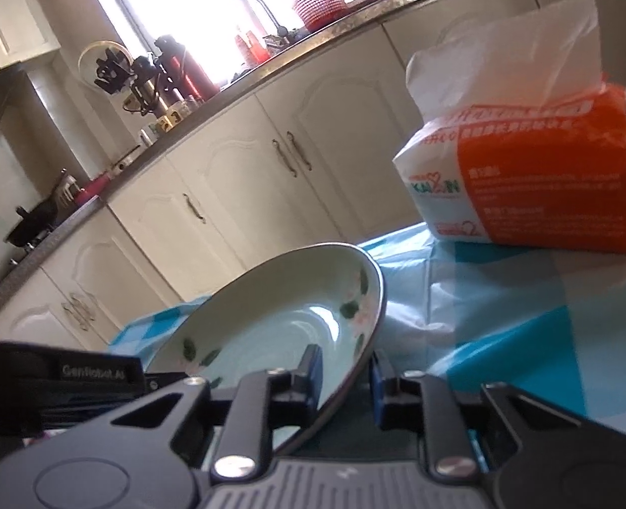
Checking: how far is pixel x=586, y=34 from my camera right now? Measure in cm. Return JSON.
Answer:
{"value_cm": 11.5}
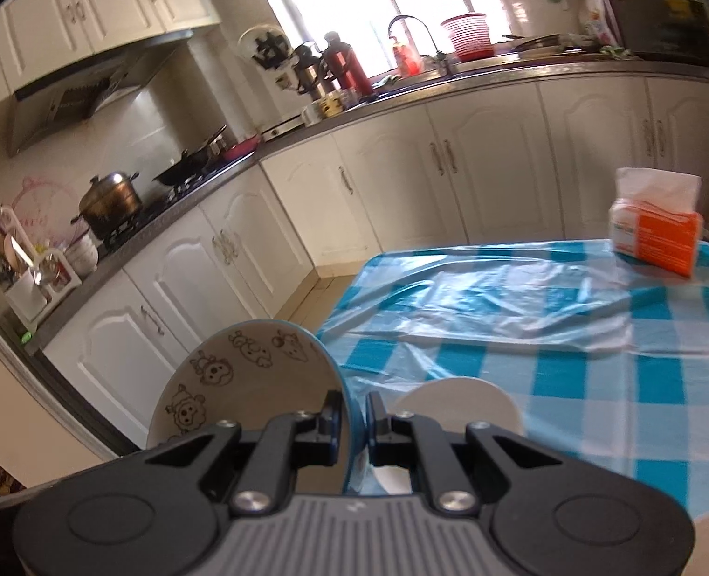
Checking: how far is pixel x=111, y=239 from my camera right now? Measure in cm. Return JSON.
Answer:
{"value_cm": 110.2}
